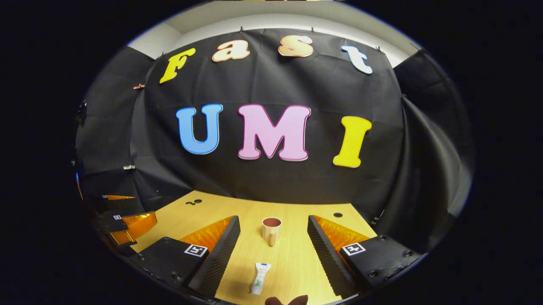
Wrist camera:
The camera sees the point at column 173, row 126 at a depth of 67.9 cm.
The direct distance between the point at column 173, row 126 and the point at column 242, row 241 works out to 82.1 cm.
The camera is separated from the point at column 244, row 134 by 67.9 cm.
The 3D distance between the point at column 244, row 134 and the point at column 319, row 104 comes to 41.9 cm.
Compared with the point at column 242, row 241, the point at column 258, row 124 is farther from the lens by 24.4 cm.
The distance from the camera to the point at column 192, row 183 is 84.5 cm.
